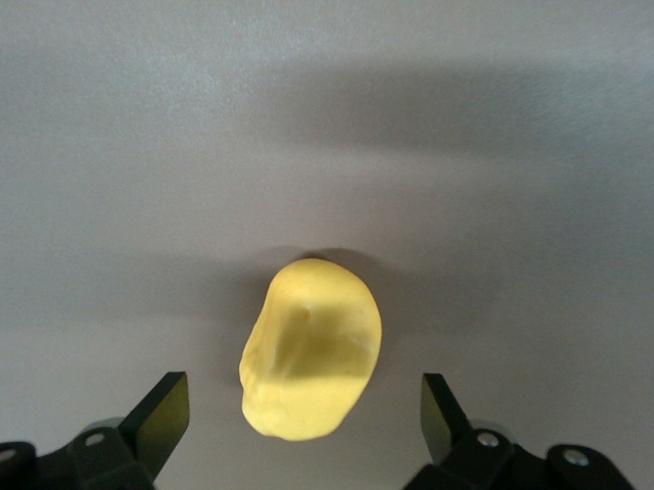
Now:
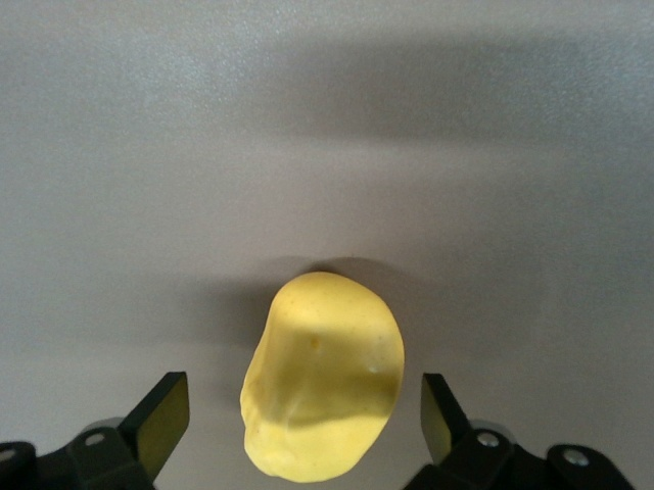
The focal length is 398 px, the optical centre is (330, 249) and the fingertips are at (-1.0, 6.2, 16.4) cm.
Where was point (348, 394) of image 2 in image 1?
[334, 359]
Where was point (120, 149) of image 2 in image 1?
[143, 149]
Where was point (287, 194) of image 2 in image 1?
[286, 192]
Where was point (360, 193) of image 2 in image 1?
[348, 193]
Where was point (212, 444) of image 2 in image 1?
[211, 419]
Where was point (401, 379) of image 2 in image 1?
[378, 348]
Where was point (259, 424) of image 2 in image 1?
[256, 385]
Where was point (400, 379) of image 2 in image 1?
[377, 348]
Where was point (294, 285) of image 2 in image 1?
[290, 268]
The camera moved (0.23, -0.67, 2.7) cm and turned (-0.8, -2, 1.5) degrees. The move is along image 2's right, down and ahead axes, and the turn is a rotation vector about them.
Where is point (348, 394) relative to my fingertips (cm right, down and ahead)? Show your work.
Match in image 1: (334, 359)
Lens distortion: small
Without the rotation = (334, 359) rotated by (0.8, 2, -1.5) degrees = (351, 353)
Shift in y = 353 − 394 = -41 px
Pixels from centre = 353 − 249 = 104 px
Depth = (focal length × move down − pixels from centre × move ahead) / shift = (398 × (-0.67) − 104 × 2.7) / (-41) = (-266.66 − 280.8) / (-41) = -547.46 / (-41) = 13.4 cm
Right of the camera = (x − centre x) × depth / focal length = (348 − 330) × 13.4 / 398 = 0.6 cm
Down from the camera = (y − centre y) × depth / focal length = (394 − 249) × 13.4 / 398 = 4.9 cm
Offset = (right, down, depth) − fingertips = (0.6, 4.9, 13.4) − (-1.0, 6.2, 16.4) = (1.6, -1.3, -3.0) cm
Between the fingers? maybe
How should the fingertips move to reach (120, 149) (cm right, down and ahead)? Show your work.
Match in image 1: (143, 149)
Lens distortion: small
Without the rotation = (143, 149) rotated by (0.8, 2, -1.5) degrees = (157, 149)
Shift in x = 157 − 120 = 37 px
Pixels from centre = 157 − 330 = -173 px
Depth = (focal length × move right − pixels from centre × move ahead) / shift = (398 × 0.23 − (-173) × 2.7) / 37 = (91.54 − (-467.1)) / 37 = 558.64 / 37 = 15.1 cm
Right of the camera = (x − centre x) × depth / focal length = (120 − 330) × 15.1 / 398 = -8.0 cm
Down from the camera = (y − centre y) × depth / focal length = (149 − 249) × 15.1 / 398 = -3.8 cm
Offset = (right, down, depth) − fingertips = (-8.0, -3.8, 15.1) − (-1.0, 6.2, 16.4) = (-7.0, -10.0, -1.3) cm
Between the fingers? no
